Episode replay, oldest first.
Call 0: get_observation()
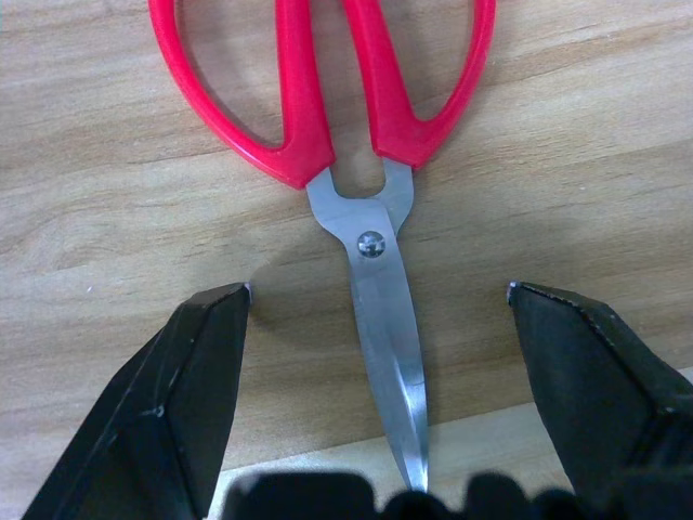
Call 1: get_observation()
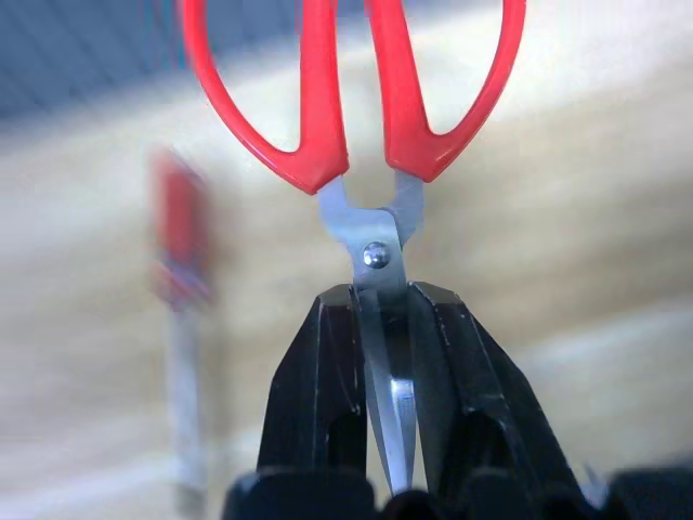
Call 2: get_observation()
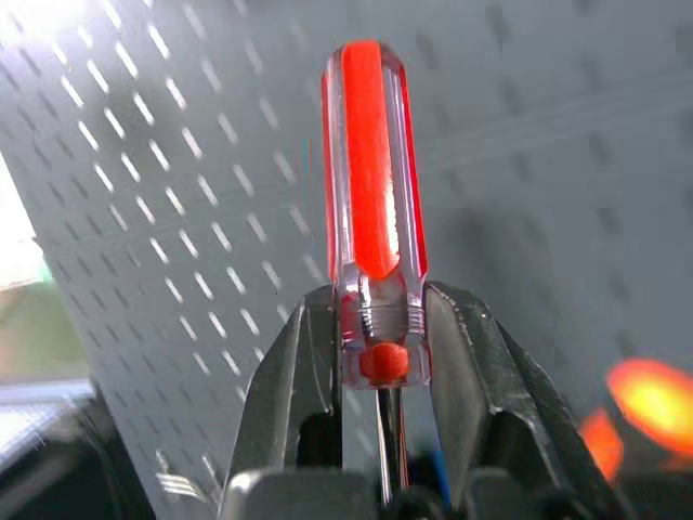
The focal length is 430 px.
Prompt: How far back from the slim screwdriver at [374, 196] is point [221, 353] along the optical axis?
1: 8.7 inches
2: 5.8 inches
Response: 2

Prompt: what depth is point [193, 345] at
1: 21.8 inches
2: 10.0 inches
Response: 2

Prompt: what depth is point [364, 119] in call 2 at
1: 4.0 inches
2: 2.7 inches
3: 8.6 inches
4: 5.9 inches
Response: 1

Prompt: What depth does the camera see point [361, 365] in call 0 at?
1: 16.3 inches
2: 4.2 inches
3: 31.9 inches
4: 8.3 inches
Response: 2

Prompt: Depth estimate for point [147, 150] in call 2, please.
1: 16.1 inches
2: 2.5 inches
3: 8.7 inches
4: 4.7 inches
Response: 3

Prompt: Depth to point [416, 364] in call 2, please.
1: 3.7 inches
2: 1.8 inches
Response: 1

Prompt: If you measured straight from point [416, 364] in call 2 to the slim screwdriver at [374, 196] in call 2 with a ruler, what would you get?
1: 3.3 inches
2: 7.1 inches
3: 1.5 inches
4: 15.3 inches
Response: 3

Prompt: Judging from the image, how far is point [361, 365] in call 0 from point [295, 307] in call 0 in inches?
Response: 0.9 inches

